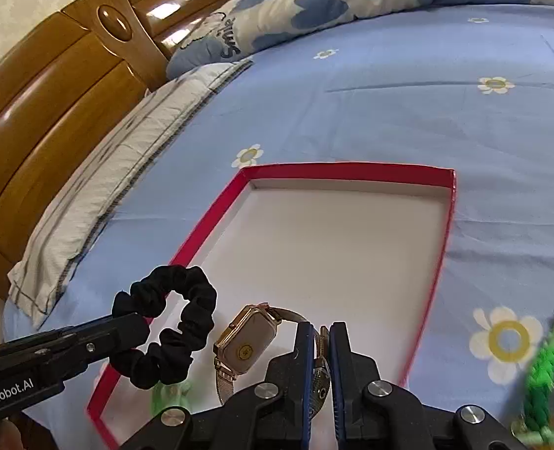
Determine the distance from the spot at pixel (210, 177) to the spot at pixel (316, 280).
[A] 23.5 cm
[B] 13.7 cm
[A]
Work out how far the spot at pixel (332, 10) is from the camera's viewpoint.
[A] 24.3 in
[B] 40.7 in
[A]
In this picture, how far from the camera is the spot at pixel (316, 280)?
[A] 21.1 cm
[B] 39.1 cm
[A]
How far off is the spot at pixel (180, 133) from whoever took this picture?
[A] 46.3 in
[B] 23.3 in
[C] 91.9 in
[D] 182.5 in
[B]
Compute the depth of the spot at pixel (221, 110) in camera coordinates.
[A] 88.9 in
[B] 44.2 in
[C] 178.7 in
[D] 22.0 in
[D]
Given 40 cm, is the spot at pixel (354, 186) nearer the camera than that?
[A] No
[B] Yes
[B]
